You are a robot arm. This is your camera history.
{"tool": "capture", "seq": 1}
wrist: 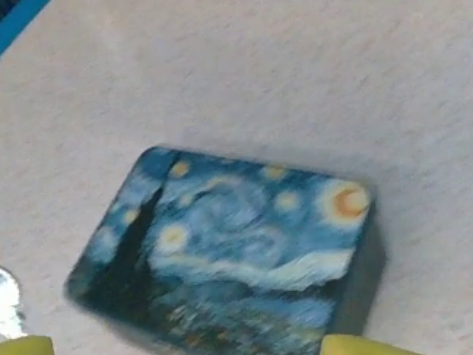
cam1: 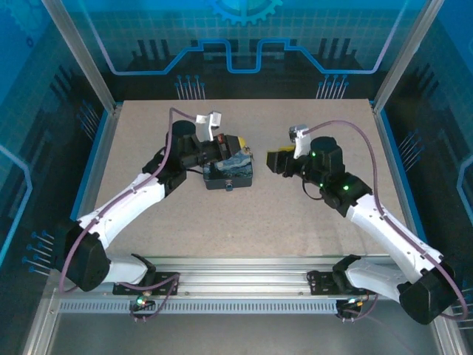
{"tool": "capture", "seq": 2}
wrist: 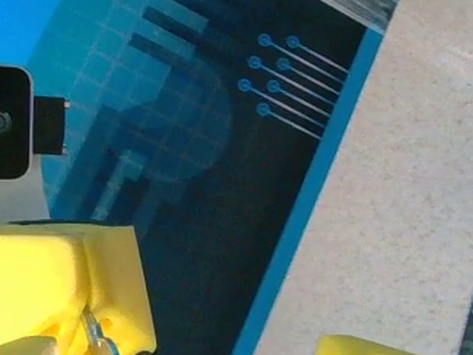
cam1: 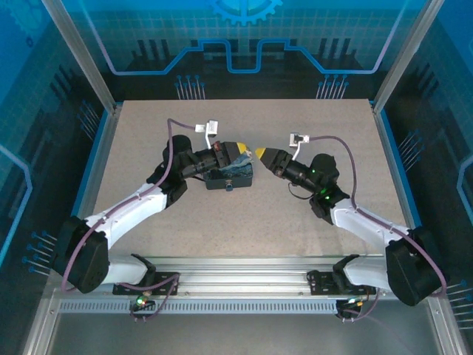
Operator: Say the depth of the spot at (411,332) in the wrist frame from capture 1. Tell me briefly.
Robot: Roughly 36.3 cm from the viewpoint.
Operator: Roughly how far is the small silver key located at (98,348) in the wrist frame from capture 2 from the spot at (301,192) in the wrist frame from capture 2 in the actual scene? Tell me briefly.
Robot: Roughly 70.9 cm.
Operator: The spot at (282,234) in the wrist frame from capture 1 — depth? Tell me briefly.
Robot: That's 34.2 cm.
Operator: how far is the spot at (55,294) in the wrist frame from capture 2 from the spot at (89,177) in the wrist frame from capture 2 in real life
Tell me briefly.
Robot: Looks like 63.7 cm.
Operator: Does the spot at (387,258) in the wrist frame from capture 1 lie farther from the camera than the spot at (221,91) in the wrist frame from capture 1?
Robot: No
